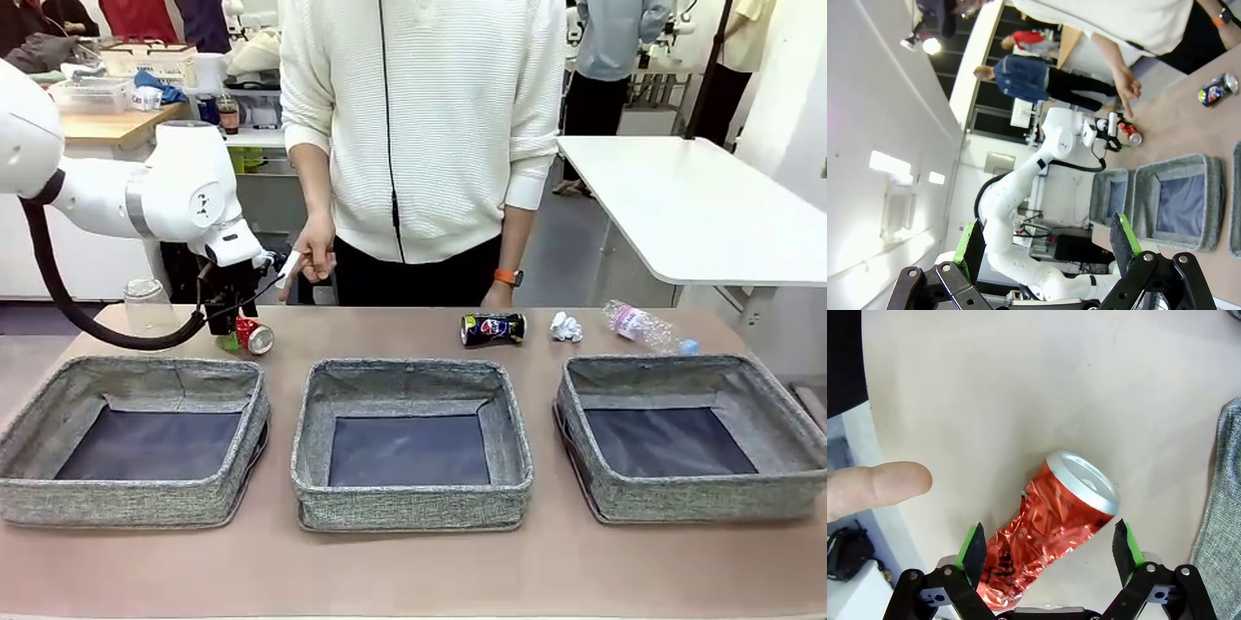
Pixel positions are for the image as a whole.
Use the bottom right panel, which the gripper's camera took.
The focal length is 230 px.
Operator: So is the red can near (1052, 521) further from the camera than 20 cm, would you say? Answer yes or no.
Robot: No.
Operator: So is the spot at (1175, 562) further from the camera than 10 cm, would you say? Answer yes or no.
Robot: Yes.
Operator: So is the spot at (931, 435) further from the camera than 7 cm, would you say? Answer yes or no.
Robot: Yes.
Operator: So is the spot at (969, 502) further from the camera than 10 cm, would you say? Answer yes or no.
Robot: Yes.
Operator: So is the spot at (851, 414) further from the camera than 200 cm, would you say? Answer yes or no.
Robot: No.
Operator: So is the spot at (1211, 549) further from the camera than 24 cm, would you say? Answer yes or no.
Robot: No.
